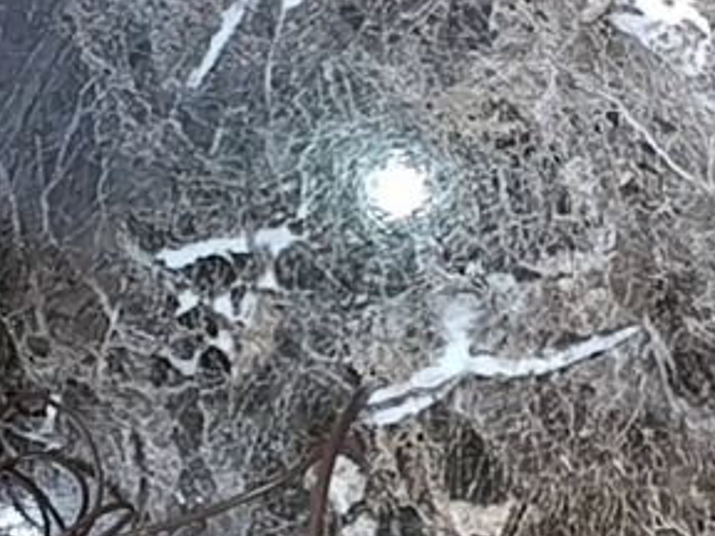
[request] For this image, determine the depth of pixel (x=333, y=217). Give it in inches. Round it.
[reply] Maybe 9 in.
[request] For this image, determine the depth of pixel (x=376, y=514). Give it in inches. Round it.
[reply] Maybe 8 in.
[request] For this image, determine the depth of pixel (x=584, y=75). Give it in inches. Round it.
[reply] Maybe 9 in.
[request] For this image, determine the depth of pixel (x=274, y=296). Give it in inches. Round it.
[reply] Maybe 9 in.
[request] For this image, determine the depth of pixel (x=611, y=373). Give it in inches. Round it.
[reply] Maybe 8 in.
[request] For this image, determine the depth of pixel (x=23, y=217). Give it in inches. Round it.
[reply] Maybe 10 in.
